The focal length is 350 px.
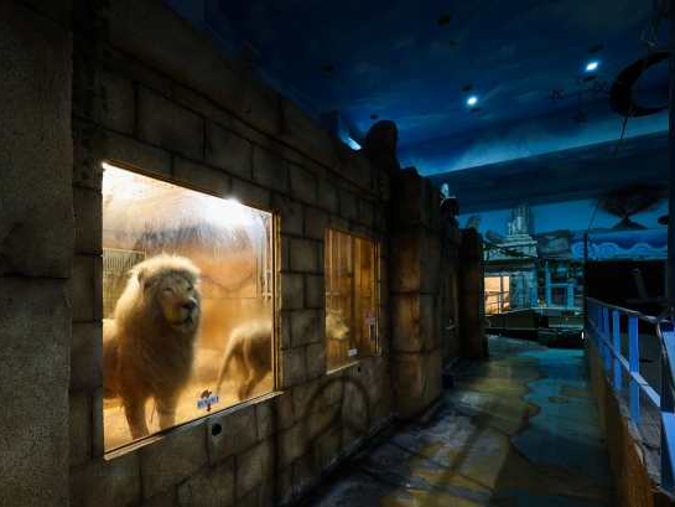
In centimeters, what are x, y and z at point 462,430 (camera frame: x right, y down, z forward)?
(188, 266, 534)

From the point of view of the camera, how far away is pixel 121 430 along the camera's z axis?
88.2 inches

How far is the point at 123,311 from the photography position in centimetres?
240

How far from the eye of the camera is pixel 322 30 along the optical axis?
29.9 ft

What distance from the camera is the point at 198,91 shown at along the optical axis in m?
2.63

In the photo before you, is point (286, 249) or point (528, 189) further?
point (528, 189)

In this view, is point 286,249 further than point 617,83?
No

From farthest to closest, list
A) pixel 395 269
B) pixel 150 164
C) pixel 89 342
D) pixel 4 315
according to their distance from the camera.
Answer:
pixel 395 269 > pixel 150 164 > pixel 89 342 > pixel 4 315

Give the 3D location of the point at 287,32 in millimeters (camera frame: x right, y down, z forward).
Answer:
(-1295, -5727, 9131)

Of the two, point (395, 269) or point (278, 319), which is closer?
point (278, 319)

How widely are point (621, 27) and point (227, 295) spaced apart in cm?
1280

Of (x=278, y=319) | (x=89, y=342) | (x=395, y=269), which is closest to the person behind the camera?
(x=89, y=342)

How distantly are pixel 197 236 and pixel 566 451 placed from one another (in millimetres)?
5337

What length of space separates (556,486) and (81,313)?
190 inches

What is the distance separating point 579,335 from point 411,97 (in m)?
10.8

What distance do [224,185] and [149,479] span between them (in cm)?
213

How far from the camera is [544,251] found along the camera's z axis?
25302 mm

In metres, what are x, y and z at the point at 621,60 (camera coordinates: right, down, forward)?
(9.09, -6.21, 11.51)

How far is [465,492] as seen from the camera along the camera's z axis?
3.73m

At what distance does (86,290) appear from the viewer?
6.38ft

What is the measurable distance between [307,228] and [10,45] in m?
2.77

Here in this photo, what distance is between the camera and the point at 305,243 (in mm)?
3906

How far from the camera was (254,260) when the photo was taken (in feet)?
11.3
